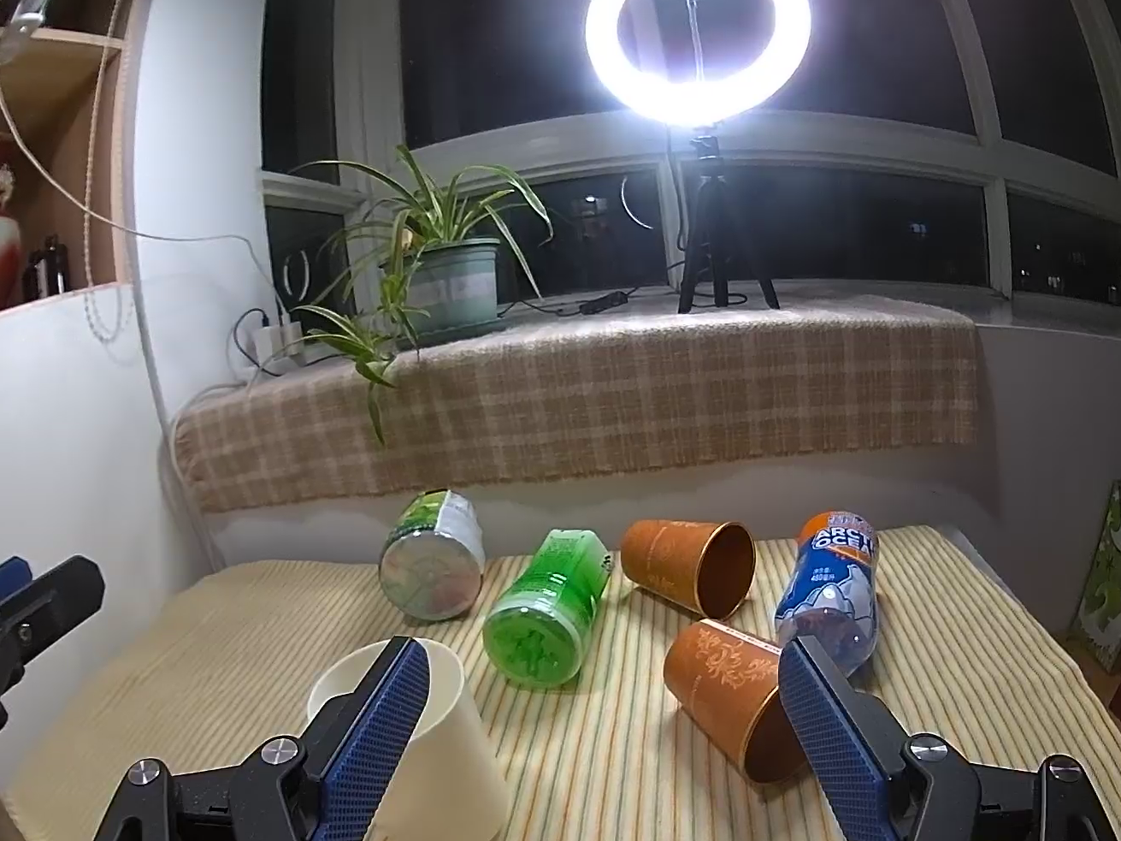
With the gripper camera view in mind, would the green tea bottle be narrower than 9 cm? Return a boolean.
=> True
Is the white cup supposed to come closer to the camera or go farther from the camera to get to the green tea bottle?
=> Farther.
